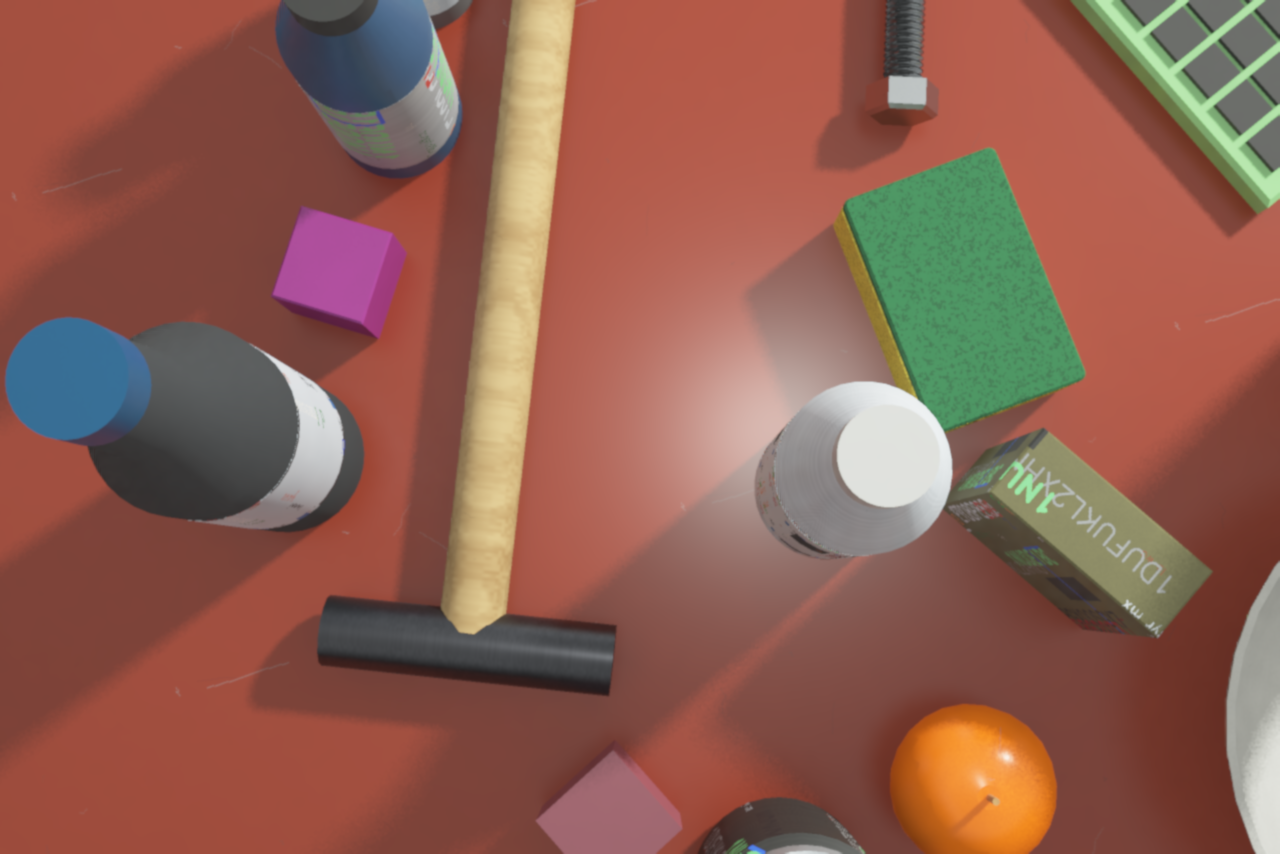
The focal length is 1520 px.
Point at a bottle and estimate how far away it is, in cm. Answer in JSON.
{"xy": [854, 473], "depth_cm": 44.2}
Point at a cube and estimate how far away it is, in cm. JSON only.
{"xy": [610, 809], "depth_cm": 54.8}
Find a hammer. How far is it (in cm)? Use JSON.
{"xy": [493, 425], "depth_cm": 57.4}
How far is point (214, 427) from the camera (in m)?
0.431
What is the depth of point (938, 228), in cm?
57.2
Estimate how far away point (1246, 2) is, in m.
0.602
